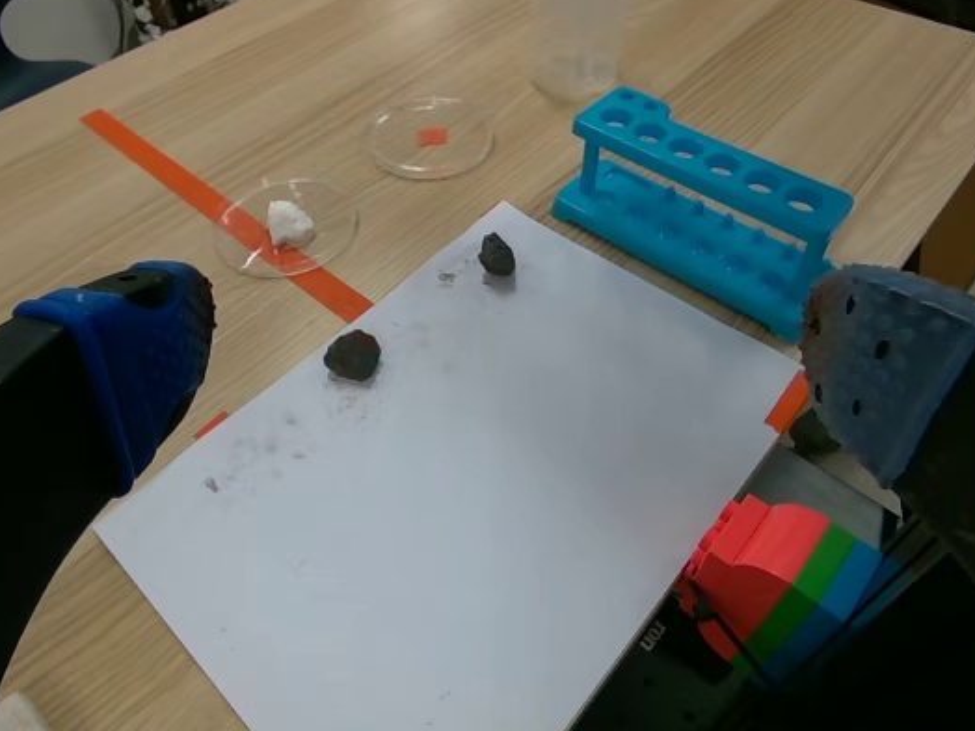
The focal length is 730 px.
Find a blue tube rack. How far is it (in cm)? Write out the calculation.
Location: (760, 274)
Endpoints: (666, 270), (728, 145)
Apparent size = sqrt((728 - 666)**2 + (270 - 145)**2) = 140 px
Actual size ~ 7.7 cm
Depth = focal length * actual size / apparent size = 730 * 7.7 / 140 = 40.1 cm
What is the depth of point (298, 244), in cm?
46.3
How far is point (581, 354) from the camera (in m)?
0.395
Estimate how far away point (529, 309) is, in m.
0.417
